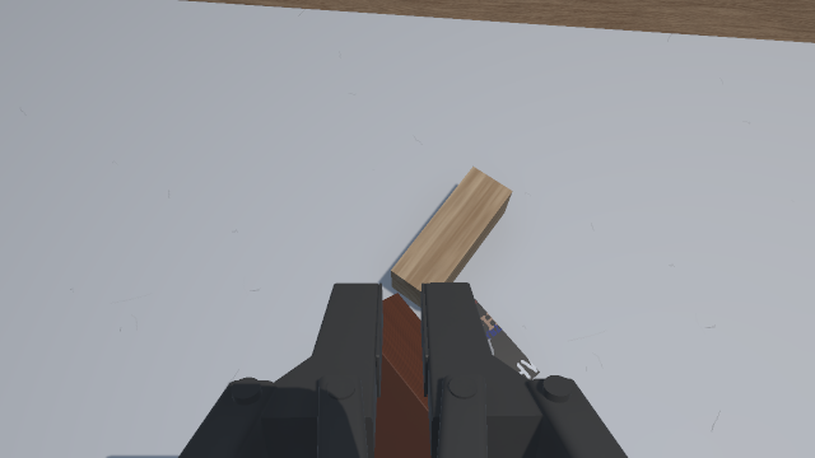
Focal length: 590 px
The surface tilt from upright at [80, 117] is 90 deg.
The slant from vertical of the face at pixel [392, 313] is 52 deg.
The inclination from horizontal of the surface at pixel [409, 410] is 52 deg.
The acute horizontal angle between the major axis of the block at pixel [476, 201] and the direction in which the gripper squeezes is 53 deg.
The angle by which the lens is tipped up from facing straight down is 23 deg.
